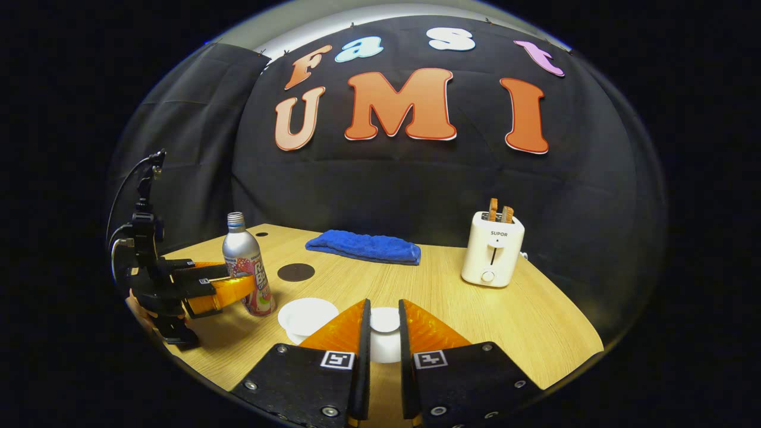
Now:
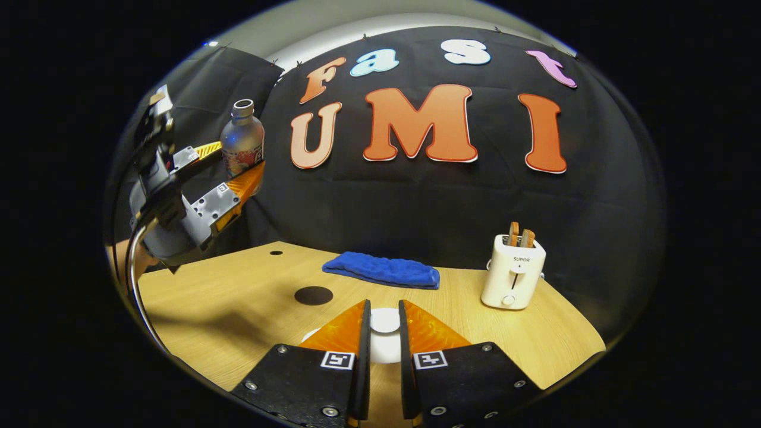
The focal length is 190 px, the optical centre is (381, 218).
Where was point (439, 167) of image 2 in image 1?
[419, 145]
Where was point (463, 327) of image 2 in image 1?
[442, 305]
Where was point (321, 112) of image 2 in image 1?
[305, 96]
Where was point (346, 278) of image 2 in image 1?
[328, 255]
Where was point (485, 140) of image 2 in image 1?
[465, 121]
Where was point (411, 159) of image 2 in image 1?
[391, 138]
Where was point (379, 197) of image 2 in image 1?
[359, 176]
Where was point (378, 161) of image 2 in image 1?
[359, 140]
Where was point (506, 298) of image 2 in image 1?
[486, 274]
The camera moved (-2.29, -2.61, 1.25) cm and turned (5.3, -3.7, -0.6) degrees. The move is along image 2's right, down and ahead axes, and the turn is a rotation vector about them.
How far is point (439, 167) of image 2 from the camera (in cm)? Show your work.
Same point in image 1: (419, 145)
Lens distortion: too large to triangulate
Depth by eye ≈ 54.7 cm
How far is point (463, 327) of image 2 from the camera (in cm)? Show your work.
Same point in image 1: (442, 305)
Lens distortion: too large to triangulate
Depth by eye ≈ 29.4 cm
